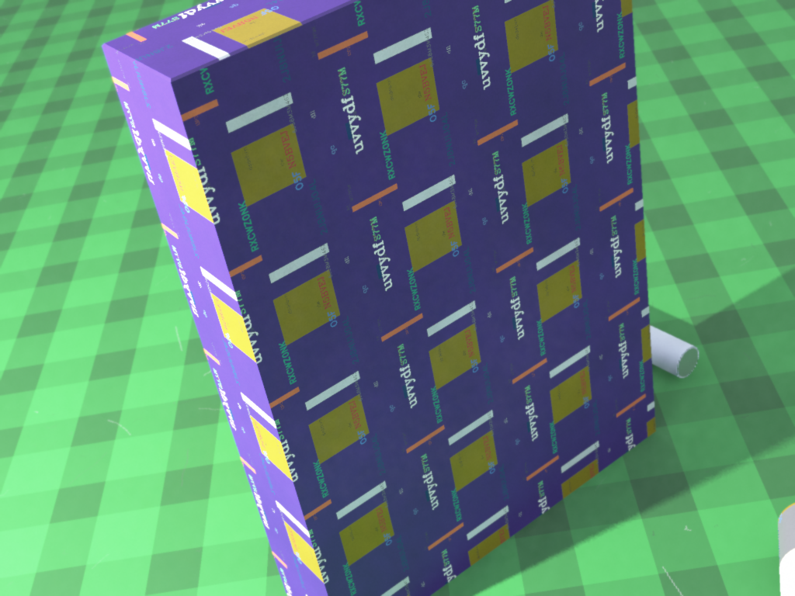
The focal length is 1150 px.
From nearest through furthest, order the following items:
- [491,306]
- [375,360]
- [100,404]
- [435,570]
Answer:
[375,360], [491,306], [435,570], [100,404]

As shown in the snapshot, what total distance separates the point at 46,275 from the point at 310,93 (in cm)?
49.2

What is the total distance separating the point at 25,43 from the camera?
4.007ft

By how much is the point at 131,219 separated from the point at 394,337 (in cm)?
46.8

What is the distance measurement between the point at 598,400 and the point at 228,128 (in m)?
0.254

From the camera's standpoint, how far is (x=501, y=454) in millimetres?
515

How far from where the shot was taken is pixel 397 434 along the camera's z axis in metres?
0.469

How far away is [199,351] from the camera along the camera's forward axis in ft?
2.330

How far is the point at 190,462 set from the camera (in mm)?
628

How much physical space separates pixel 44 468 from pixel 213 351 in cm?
24.6

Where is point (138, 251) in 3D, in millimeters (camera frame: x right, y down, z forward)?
(-185, -33, 824)

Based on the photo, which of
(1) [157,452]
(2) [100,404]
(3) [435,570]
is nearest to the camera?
(3) [435,570]

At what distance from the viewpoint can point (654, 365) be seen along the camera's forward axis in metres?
0.623

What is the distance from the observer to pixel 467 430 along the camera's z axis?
49.5 centimetres

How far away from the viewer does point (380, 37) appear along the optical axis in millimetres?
388

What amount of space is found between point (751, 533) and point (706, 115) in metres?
0.407

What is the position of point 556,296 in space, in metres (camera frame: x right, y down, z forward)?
(0.068, -0.001, 0.497)

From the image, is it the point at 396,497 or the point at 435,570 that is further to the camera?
the point at 435,570

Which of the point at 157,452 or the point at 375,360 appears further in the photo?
the point at 157,452

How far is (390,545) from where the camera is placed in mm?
493

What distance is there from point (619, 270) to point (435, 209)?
0.120m

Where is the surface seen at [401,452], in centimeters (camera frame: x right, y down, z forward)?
(0.2, 6.3, 47.5)
